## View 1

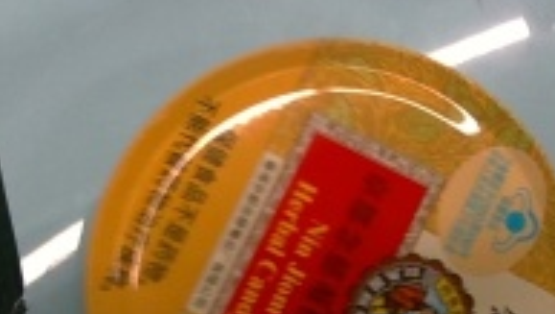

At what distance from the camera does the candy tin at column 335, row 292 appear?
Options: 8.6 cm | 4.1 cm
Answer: 8.6 cm
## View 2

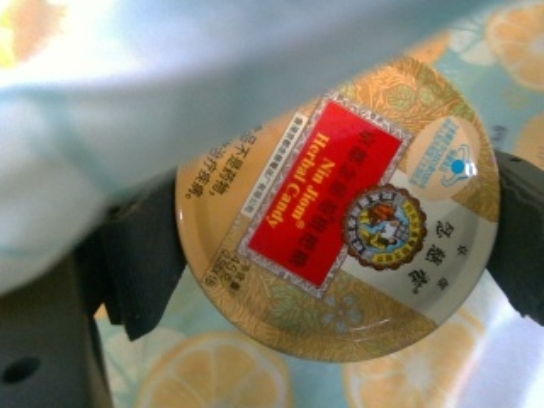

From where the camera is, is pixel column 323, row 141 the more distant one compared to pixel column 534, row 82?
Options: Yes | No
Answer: No
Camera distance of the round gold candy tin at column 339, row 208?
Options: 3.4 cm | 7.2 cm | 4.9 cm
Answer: 7.2 cm
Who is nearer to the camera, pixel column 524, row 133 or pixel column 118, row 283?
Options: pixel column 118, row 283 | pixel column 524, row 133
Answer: pixel column 118, row 283
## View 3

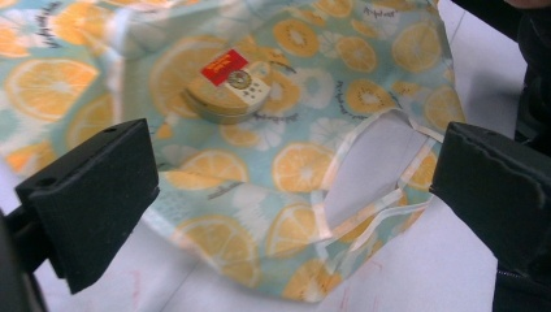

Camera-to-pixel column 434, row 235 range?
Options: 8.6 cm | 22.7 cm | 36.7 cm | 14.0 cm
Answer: 22.7 cm
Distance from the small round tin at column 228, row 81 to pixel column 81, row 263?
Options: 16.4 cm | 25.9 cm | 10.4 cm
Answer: 16.4 cm
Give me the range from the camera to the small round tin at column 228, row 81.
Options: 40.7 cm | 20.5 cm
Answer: 20.5 cm
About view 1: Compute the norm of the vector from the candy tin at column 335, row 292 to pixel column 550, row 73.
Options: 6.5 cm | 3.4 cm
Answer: 6.5 cm
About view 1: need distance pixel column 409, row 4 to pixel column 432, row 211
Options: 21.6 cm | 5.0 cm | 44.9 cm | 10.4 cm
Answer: 5.0 cm
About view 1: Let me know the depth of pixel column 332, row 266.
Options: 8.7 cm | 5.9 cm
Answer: 8.7 cm
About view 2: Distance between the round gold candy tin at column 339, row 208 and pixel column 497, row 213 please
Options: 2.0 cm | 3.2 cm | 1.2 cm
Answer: 3.2 cm
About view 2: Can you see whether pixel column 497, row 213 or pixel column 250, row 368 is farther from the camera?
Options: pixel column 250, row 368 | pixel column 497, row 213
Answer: pixel column 250, row 368
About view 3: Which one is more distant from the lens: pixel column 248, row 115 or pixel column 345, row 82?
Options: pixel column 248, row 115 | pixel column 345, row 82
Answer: pixel column 345, row 82
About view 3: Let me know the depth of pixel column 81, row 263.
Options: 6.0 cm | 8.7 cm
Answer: 6.0 cm
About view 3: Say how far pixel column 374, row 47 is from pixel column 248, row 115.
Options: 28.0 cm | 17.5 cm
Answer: 17.5 cm
